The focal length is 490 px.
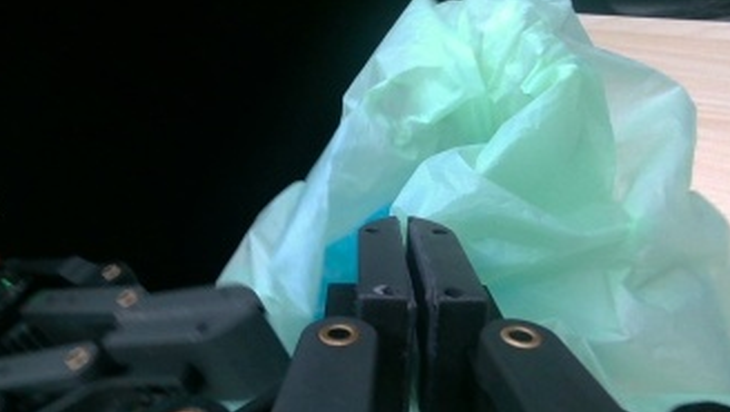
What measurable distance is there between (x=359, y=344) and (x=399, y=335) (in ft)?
0.04

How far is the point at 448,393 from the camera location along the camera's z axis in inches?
3.05

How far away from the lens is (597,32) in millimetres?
457

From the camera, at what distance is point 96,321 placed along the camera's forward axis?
13.3 centimetres

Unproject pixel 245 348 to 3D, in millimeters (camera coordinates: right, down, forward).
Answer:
(-26, 32, 105)

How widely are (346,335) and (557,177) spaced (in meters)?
0.09

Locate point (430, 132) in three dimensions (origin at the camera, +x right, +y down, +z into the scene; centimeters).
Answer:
(2.2, -2.4, 16.2)

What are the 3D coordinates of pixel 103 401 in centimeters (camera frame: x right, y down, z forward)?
(-6.3, 4.7, 11.2)

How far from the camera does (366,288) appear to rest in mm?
79

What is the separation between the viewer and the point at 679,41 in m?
0.40

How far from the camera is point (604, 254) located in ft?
0.43

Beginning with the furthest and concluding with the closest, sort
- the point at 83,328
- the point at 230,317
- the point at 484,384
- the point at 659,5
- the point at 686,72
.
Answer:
the point at 659,5 → the point at 686,72 → the point at 83,328 → the point at 230,317 → the point at 484,384

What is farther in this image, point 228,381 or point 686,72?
point 686,72

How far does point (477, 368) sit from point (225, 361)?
0.06m

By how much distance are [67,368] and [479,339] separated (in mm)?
99

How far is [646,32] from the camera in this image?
0.43 metres

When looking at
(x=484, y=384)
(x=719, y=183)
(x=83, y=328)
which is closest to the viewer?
(x=484, y=384)

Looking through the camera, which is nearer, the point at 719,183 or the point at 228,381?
the point at 228,381

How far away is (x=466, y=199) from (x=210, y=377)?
75 millimetres

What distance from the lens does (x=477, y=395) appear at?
74 mm

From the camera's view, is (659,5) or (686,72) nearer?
(686,72)

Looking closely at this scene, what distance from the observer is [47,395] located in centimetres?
11.3
